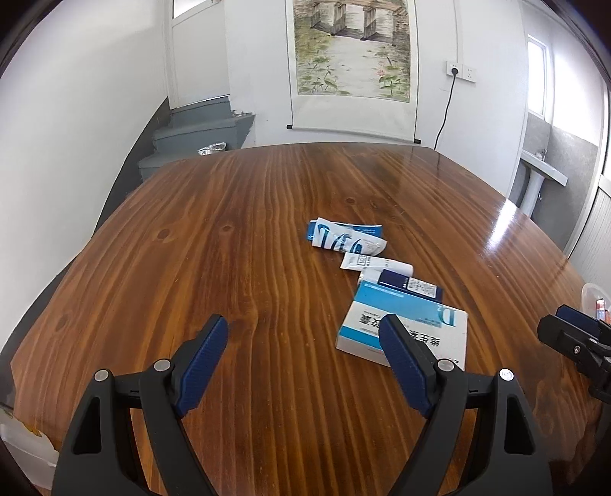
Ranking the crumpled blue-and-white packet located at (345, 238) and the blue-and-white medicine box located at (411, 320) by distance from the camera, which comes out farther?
crumpled blue-and-white packet
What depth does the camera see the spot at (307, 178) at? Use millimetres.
463
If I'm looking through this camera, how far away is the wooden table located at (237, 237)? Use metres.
0.316
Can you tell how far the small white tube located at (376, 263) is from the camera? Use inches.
9.6
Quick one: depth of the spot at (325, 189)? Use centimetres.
42.2
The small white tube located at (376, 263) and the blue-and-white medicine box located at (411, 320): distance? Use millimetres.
82
